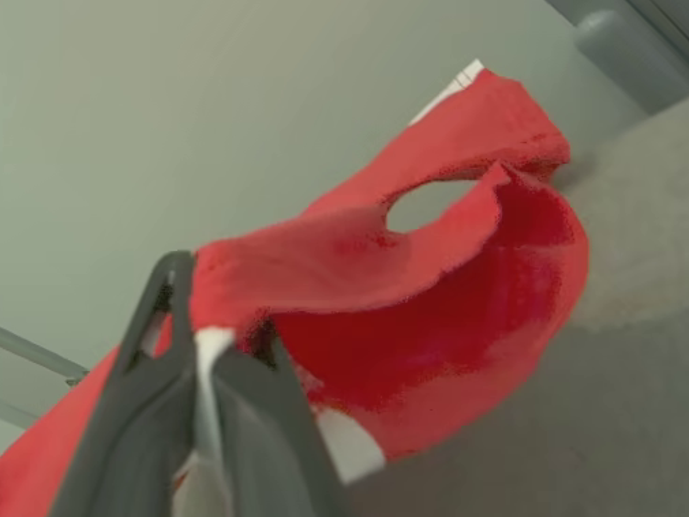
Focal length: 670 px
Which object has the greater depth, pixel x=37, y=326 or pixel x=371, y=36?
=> pixel x=37, y=326
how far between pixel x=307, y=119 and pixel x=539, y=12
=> 20.2 centimeters
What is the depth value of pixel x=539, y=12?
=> 52.5 centimeters
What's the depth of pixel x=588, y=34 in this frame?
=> 53.3 centimeters
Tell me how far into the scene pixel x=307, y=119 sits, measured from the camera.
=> 61.5 centimeters
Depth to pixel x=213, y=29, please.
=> 55.4 centimeters
